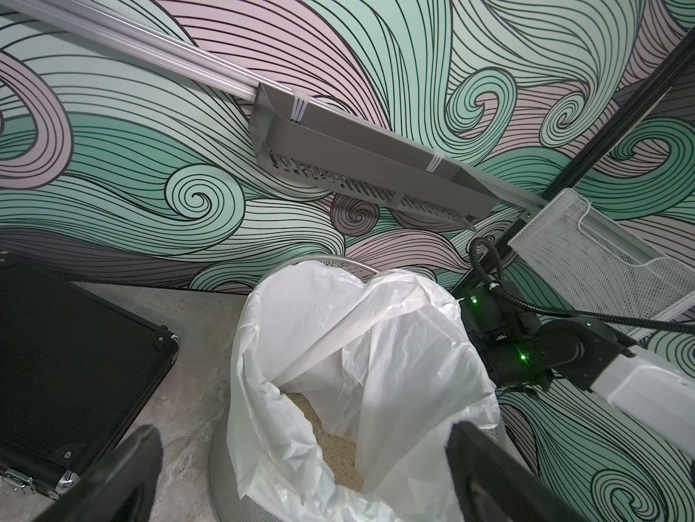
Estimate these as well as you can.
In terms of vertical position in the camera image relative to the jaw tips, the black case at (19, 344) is further up.
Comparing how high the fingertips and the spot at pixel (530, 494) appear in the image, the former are higher.
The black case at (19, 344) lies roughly 17.6in from the fingertips.
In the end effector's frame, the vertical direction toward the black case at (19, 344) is down.
